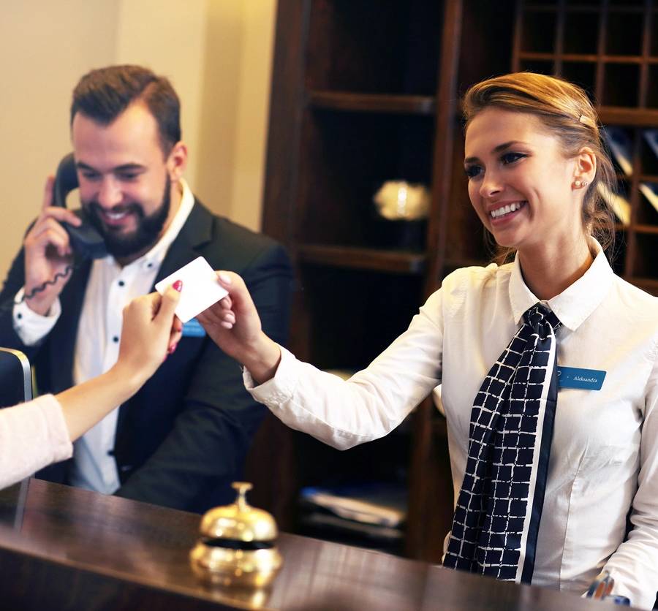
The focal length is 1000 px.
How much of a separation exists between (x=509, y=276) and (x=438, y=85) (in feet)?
4.38

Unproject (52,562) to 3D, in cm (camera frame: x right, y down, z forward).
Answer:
(-35, 32, 125)

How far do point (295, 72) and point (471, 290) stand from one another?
1.53 meters

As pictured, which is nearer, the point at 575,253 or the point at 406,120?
the point at 575,253

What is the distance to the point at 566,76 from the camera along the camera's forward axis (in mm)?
3264

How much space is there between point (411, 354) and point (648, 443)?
49cm

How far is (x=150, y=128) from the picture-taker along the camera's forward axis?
116 inches

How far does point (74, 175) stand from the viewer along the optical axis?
3.06 m

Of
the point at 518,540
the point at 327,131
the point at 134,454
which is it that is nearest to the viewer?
the point at 518,540

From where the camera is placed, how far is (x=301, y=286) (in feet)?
11.3

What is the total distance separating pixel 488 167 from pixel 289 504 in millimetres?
1856

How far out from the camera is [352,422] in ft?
6.35

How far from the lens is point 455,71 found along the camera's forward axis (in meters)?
3.11

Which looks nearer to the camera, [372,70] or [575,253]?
[575,253]

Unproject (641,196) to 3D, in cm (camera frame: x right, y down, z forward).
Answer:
(97, -34, 309)

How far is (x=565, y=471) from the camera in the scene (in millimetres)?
1828

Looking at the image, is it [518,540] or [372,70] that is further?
[372,70]

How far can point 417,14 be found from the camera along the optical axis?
3709mm

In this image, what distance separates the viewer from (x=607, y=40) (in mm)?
3156

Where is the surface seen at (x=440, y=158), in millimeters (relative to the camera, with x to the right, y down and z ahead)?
(352, -465, 3146)

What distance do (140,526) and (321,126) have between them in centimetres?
219

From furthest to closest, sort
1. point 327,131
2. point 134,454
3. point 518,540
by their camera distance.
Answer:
point 327,131, point 134,454, point 518,540

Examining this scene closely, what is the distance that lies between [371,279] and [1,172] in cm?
140
